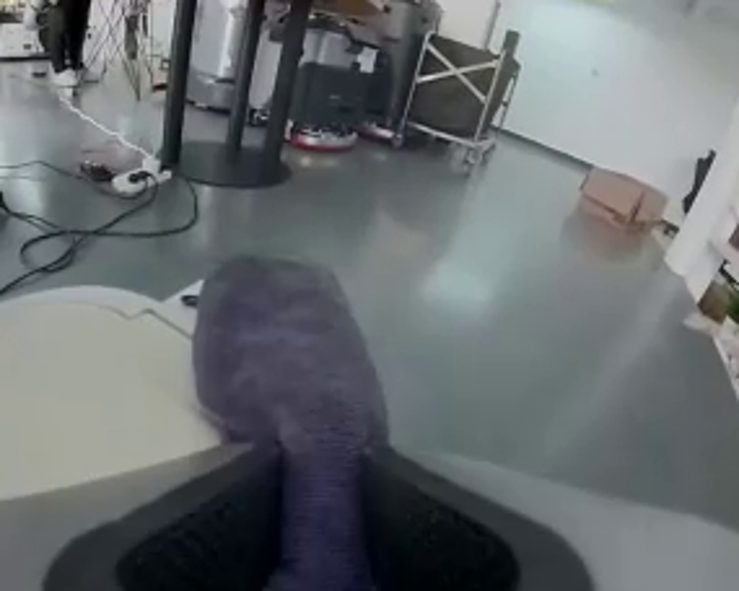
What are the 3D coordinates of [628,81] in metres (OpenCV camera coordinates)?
(3.306, -2.534, 4.049)

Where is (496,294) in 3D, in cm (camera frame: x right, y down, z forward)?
(39.1, 0.0, 119.7)

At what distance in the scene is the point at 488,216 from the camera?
180.5 centimetres

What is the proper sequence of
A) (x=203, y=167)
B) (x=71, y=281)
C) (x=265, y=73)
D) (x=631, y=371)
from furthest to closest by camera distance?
1. (x=265, y=73)
2. (x=203, y=167)
3. (x=631, y=371)
4. (x=71, y=281)

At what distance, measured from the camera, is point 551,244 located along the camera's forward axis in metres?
1.717

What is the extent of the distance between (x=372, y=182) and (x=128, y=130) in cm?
122.5

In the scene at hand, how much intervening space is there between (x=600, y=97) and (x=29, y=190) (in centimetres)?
568.5

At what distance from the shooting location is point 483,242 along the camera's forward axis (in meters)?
1.522

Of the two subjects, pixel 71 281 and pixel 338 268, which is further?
pixel 338 268

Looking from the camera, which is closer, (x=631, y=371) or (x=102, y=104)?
(x=631, y=371)

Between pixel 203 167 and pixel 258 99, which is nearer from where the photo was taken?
pixel 203 167

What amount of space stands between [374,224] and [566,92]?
15.239 ft

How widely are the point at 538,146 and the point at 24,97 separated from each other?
5526 mm

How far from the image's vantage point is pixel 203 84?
6.977 ft

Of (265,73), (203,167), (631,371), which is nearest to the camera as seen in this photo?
(631,371)

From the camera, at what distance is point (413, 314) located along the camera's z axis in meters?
0.992

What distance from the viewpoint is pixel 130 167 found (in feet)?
3.969

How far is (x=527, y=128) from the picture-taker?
489.7cm

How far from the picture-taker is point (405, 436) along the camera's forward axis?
26.47 inches

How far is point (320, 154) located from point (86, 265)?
1444mm

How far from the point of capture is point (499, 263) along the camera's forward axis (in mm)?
1399

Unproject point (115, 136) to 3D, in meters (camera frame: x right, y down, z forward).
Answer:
(-1.155, -0.718, 1.462)

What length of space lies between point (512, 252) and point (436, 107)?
1260 millimetres
